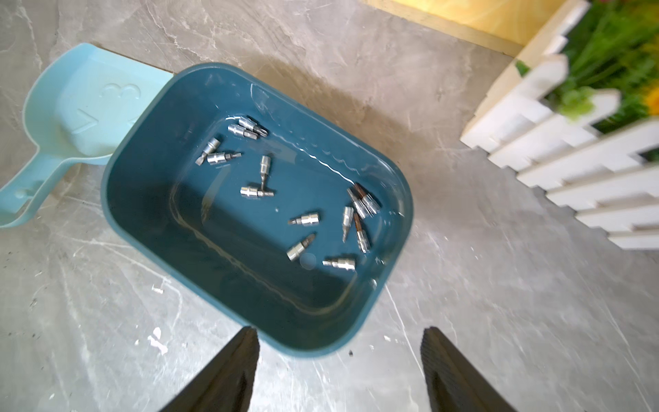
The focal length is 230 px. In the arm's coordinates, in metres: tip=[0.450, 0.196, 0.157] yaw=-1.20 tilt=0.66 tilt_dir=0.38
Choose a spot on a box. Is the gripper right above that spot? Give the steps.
Box: at (149, 200)
Going straight down, the gripper lands at: (338, 290)
Gap right in the image: about -0.194 m
Gap up in the image: about 0.082 m
Image right, in the arm's axes = (cos(yaw), sin(yaw)) = (cos(-1.20), sin(-1.20)) = (0.362, -0.932)
Image up, in the arm's axes = (-sin(yaw), cos(yaw)) = (0.932, 0.362)
Move = gap right * image right + gap up * image up = -0.194 * (0.362, -0.932) + 0.082 * (0.932, 0.362) = (0.006, 0.210) m
Target = tip + move = (0.450, 0.196) + (0.006, 0.210) = (0.456, 0.406) m
Distance to move = sqrt(0.006^2 + 0.210^2) = 0.210 m
Lined up (within 0.02 m)? 0.210 >= 0.02, so no
